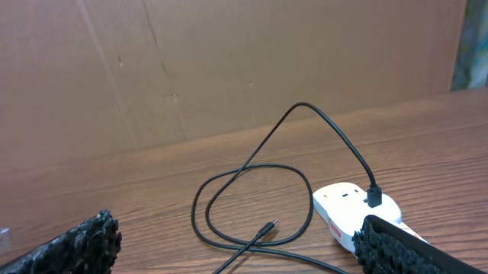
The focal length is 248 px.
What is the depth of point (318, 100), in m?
0.605
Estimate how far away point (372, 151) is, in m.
0.435
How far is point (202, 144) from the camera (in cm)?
60.5
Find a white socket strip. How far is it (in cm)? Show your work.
Location: (339, 207)
Endpoints: (338, 241), (392, 199)
Size in the image = √((392 − 338)² + (241 − 199)²) = 68 px
Physical size ≈ 7.1 cm
Depth = focal length × physical size ÷ size in the image = 248 × 7.1 ÷ 68 = 25.9 cm
